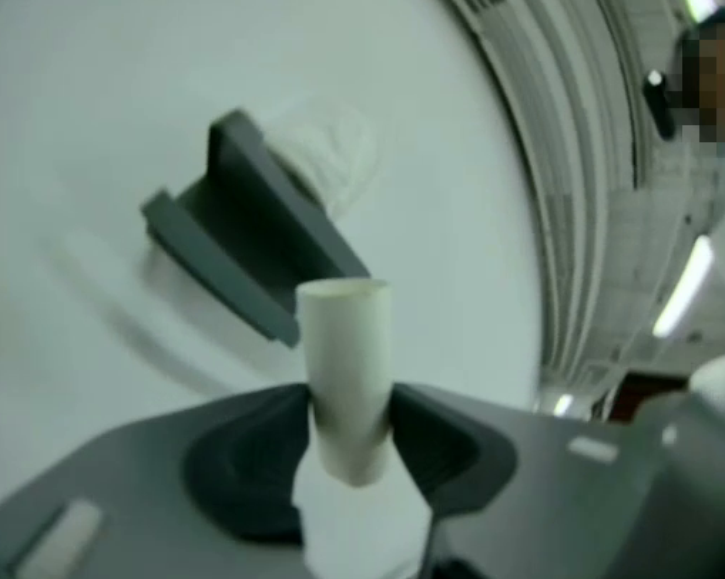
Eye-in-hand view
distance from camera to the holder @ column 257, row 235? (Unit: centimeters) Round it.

The camera is 20 centimeters from the holder @ column 257, row 235.

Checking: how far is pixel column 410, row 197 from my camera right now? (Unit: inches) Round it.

I'd estimate 14 inches.

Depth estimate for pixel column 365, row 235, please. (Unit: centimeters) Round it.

It's 29 centimeters away.

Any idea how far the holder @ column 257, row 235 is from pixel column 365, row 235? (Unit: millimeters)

About 147 millimeters.

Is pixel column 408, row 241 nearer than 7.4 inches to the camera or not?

Nope

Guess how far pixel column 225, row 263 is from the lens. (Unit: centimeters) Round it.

Somewhere near 11 centimeters.

